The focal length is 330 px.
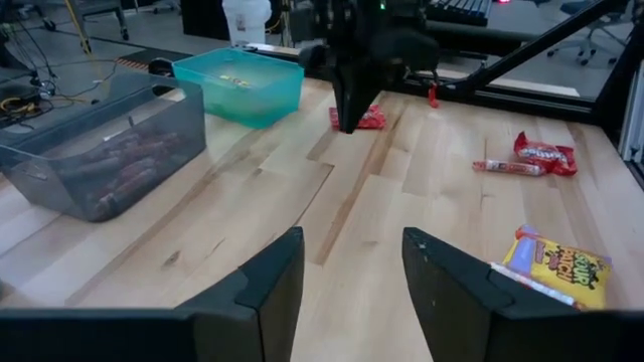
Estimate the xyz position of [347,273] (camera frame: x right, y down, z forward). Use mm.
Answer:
(20, 77, 282)

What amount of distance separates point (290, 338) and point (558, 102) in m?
0.64

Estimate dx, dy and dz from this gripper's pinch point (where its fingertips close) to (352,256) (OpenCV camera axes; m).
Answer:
(0.015, 0.047, 0.187)

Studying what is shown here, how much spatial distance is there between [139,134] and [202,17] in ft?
13.57

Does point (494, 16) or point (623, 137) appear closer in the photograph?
point (623, 137)

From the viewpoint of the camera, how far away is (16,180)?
12.46 inches

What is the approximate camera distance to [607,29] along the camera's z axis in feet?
11.08

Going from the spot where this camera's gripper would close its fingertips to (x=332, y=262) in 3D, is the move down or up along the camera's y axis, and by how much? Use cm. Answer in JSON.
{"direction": "down", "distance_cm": 5.1}

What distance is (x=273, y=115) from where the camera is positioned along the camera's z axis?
0.50 metres

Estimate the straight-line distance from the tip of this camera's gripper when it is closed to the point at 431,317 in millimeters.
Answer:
35

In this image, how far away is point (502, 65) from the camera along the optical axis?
53.4cm

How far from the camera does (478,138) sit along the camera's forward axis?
1.577 ft

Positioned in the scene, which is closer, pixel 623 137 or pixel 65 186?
pixel 65 186

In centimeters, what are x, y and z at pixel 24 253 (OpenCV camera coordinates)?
(-26.8, 6.2, 28.8)

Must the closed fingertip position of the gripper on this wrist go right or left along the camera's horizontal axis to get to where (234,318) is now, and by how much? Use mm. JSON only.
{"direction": "left", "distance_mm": 23}

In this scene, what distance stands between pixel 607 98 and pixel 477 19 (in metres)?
0.41

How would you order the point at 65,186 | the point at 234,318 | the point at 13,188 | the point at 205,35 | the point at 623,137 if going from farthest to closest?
the point at 205,35 → the point at 623,137 → the point at 13,188 → the point at 65,186 → the point at 234,318

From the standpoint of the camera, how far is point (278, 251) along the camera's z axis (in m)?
0.09

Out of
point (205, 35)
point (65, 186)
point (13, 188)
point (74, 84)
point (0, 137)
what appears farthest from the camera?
point (205, 35)

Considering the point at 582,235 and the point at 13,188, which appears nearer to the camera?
the point at 582,235

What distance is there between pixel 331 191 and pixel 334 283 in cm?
12.3

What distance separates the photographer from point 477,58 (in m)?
0.83

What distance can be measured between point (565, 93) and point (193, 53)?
12.044 ft

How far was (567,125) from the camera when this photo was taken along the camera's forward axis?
521 mm

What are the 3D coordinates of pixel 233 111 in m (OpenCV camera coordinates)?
(-0.136, -0.109, 0.488)

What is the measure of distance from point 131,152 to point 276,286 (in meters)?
0.32

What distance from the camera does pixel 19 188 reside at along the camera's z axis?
326 millimetres
